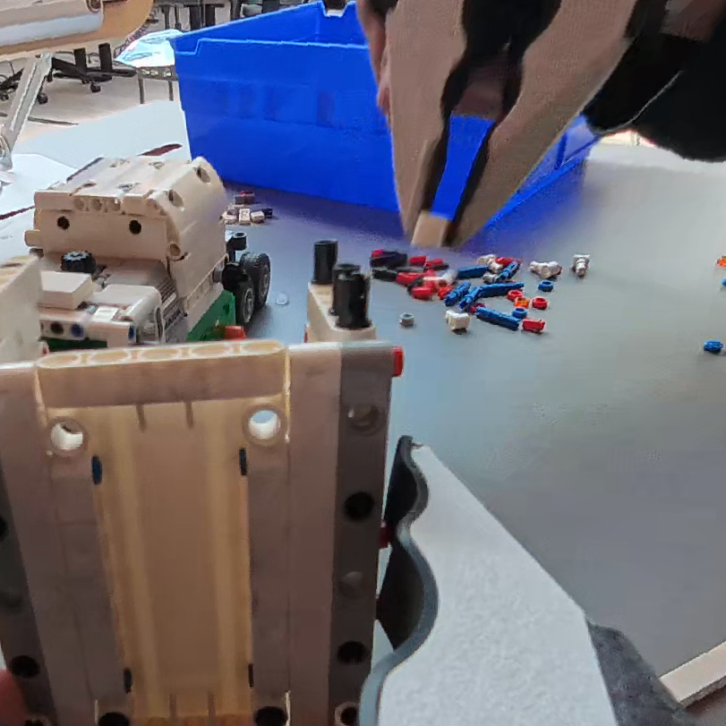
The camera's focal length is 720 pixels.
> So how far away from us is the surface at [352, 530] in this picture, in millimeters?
The depth is 123 mm.
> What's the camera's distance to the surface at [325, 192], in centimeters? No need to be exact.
Its depth is about 61 cm.
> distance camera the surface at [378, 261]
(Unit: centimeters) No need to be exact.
Roughly 49 cm.
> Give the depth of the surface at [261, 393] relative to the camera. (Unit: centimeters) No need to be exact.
About 12 cm.
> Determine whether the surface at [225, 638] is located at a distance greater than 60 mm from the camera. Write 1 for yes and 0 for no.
1
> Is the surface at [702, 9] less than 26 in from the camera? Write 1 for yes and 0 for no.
1
